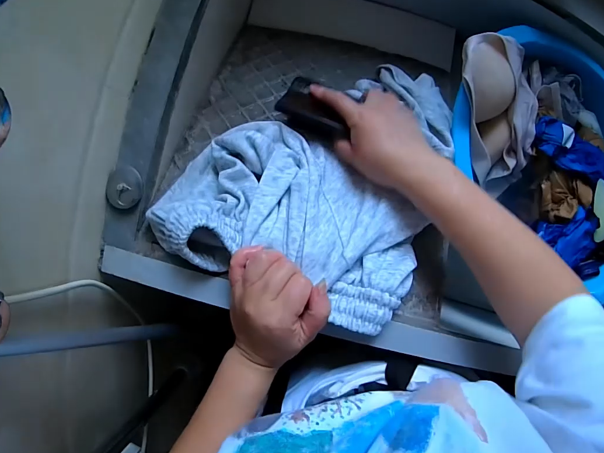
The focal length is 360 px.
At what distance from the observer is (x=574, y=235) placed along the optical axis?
386mm

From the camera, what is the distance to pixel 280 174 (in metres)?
0.353

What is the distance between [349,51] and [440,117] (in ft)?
0.627

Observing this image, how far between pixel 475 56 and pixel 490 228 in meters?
0.194

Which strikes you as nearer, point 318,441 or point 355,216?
point 318,441

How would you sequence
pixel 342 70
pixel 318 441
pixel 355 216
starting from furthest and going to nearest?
pixel 342 70
pixel 355 216
pixel 318 441

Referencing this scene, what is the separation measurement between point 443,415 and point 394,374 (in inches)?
4.90

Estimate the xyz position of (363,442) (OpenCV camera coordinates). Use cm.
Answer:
(4.7, 15.0, 21.9)

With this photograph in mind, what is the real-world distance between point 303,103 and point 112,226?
25.2cm

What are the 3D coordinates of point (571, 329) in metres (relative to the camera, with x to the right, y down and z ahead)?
(0.203, 0.068, 0.203)

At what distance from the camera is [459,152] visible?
1.255 ft

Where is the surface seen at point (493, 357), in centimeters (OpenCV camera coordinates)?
(22.0, 13.9, 34.4)

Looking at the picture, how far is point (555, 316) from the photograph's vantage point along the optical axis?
22.5cm

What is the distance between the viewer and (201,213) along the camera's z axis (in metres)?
0.323

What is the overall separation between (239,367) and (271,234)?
0.432 feet

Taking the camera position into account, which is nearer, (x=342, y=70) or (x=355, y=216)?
(x=355, y=216)

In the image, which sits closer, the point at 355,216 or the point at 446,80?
the point at 355,216

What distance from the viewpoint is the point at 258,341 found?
30.2 cm

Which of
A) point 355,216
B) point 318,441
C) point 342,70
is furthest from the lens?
point 342,70

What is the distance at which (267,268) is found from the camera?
30.0 cm

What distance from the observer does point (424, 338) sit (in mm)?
344

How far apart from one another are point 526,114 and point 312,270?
1.135 feet

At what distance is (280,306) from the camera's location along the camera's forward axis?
0.942 feet
